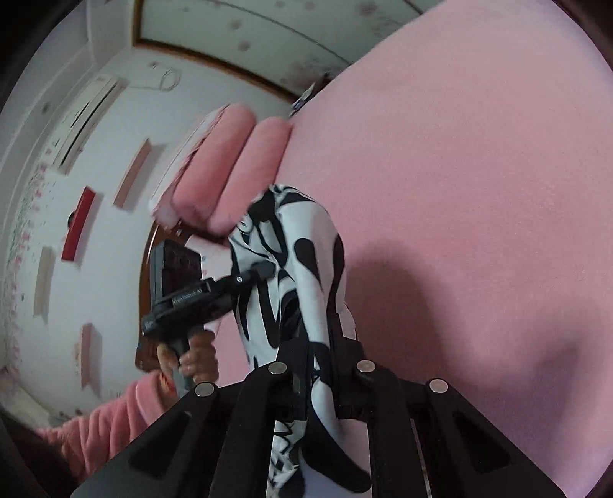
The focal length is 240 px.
(1) How far is it from point <343, 408> over to point <360, 375>? [millimetres]
Solution: 14 mm
(2) How far is point <186, 235> away from point <465, 418>? [millimetres]
Solution: 1377 mm
(3) How far off is point <251, 413> from whoever took this picture? [millimetres]
Solution: 57 mm
(4) Which is further into the scene, point <465, 418> or point <186, 235>?
Solution: point <186, 235>
(5) Checking: how far is point <250, 402> from point <353, 401>? [millimetres]
Solution: 35 mm
(6) Does point <360, 375> sit beyond the 30 mm mark from the camera?
Solution: yes
(7) What distance is point <343, 408> from the camera at? [millimetres]
Solution: 69 mm
